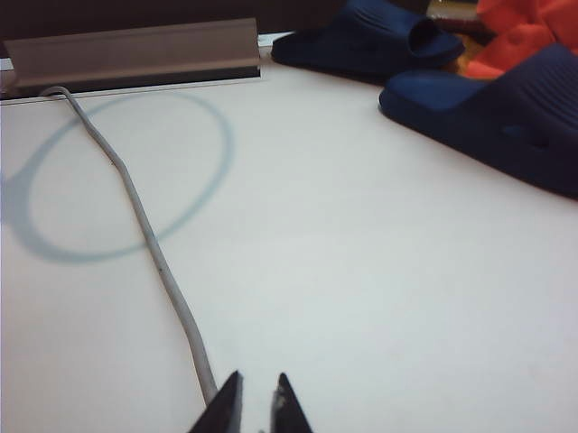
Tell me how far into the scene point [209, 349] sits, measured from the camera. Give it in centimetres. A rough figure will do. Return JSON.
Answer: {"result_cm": 23}
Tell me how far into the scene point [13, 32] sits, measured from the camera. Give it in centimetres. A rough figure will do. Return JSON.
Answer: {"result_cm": 62}
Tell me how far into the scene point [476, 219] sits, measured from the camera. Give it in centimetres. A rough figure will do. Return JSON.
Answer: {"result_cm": 30}
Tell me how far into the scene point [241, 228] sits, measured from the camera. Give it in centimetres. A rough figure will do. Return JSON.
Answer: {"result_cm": 31}
